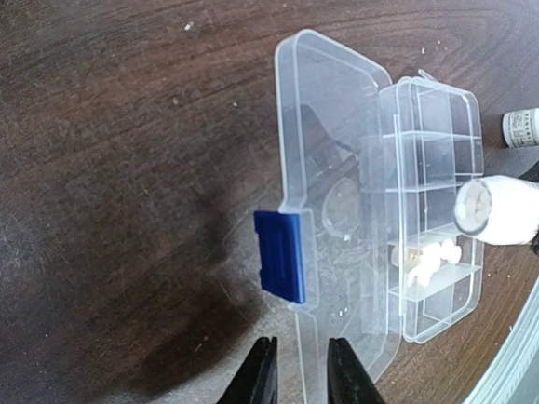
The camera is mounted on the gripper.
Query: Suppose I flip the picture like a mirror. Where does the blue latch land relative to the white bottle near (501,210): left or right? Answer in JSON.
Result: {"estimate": "right"}
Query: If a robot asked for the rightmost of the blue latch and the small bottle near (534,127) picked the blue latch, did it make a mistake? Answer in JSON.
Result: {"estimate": "yes"}
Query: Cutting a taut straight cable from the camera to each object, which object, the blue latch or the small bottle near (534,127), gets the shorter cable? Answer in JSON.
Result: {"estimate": "the blue latch"}
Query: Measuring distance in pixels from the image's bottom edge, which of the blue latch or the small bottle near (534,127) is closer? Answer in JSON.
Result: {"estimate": "the blue latch"}
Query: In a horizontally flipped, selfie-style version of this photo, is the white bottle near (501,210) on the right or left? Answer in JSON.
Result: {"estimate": "left"}
